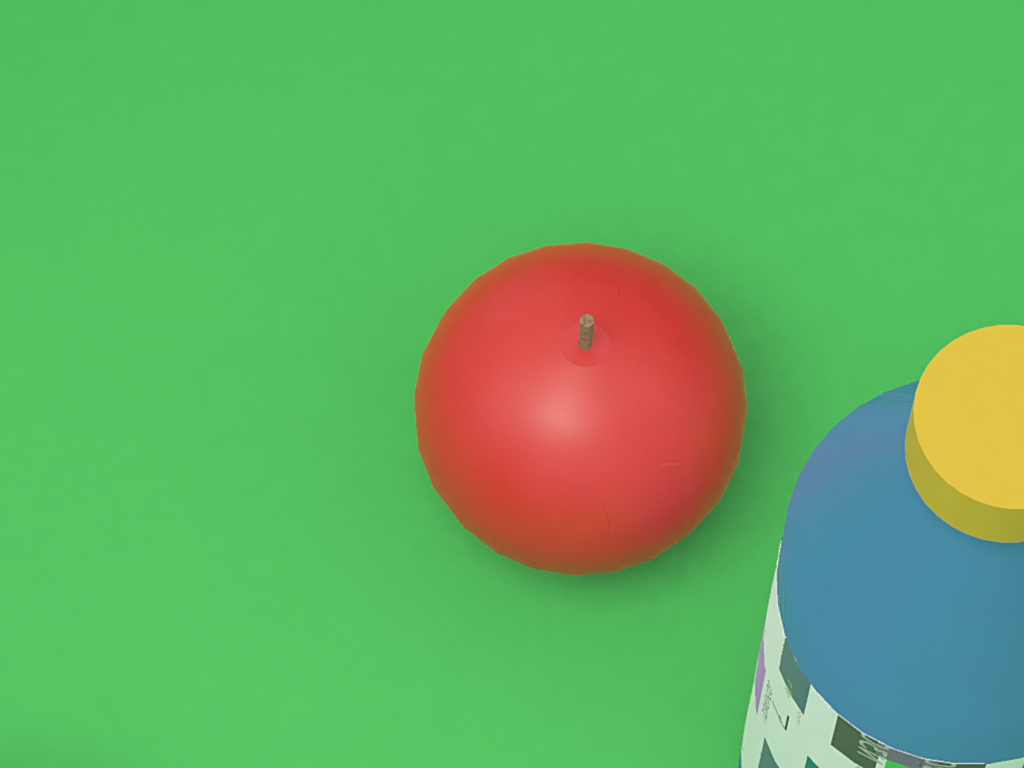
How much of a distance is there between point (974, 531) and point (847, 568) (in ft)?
0.107

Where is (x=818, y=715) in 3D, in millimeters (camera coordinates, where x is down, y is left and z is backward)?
(54, -50, -697)

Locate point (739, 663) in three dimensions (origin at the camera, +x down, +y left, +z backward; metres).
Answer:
(0.052, -0.043, -0.801)

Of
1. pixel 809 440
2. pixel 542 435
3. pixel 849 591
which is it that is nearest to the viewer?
pixel 849 591

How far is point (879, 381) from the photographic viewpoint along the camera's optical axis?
0.826m

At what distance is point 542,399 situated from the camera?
0.763 m

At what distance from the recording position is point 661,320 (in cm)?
77.1

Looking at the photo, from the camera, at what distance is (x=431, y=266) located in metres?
0.834

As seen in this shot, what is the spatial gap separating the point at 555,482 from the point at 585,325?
0.030 m

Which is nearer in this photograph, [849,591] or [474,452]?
[849,591]

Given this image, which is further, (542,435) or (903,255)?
(903,255)

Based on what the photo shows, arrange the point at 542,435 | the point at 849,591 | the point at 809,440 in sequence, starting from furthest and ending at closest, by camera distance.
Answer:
the point at 809,440, the point at 542,435, the point at 849,591

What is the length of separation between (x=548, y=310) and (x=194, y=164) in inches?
4.15

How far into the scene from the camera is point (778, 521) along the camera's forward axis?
2.668 ft

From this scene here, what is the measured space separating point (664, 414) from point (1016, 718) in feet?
0.390

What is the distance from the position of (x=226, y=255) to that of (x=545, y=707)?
11.2cm

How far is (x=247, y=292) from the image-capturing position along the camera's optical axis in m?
0.831

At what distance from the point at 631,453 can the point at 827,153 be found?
109mm

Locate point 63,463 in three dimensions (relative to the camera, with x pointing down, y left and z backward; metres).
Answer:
(0.015, 0.086, -0.816)

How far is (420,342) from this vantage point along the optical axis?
827 millimetres

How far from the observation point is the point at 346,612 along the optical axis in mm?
804

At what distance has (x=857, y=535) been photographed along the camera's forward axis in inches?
26.10
